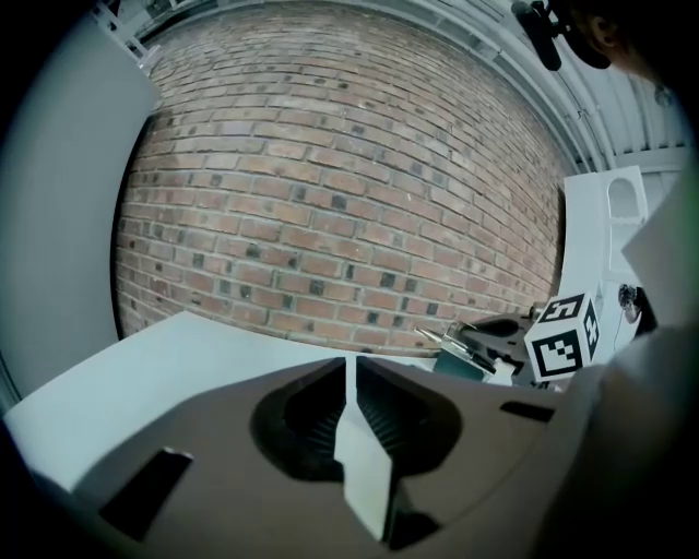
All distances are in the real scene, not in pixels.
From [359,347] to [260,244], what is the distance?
0.417 metres

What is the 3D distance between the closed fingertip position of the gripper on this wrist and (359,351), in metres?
0.418

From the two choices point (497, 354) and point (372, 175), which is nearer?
point (497, 354)

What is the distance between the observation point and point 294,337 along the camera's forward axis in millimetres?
455

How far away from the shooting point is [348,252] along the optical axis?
1.446 feet

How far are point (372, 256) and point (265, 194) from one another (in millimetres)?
336

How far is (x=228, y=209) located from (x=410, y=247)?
1.724 feet

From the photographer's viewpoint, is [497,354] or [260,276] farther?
[260,276]

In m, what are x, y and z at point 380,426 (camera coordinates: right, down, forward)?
(0.016, 0.079, 0.070)

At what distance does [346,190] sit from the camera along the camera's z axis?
1.356ft

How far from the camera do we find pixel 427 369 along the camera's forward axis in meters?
0.438

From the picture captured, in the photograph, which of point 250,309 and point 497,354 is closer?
point 497,354

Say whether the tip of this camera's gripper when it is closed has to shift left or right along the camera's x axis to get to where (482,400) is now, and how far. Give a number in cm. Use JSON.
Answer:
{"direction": "right", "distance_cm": 3.5}

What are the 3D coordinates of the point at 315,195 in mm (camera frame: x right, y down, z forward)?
(-95, -219, 404)

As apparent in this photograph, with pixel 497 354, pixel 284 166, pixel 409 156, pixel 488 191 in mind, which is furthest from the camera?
pixel 488 191

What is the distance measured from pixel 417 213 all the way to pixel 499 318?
13.95 inches

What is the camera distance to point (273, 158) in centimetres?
36.8

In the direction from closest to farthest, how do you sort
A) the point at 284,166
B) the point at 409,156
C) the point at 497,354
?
the point at 497,354 → the point at 284,166 → the point at 409,156

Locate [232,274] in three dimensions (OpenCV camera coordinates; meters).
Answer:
(-0.331, -0.012, 0.402)

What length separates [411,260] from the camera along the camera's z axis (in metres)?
0.471

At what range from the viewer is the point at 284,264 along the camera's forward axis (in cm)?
42.1

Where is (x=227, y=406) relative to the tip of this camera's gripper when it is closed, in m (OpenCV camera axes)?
(-0.044, -0.016, -0.076)

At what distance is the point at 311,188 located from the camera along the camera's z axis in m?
0.399

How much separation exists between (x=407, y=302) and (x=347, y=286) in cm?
19.4

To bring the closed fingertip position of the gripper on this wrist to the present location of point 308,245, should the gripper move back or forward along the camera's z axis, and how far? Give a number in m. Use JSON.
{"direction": "forward", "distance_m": 0.312}

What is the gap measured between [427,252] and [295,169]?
0.447m

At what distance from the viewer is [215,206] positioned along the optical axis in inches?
14.34
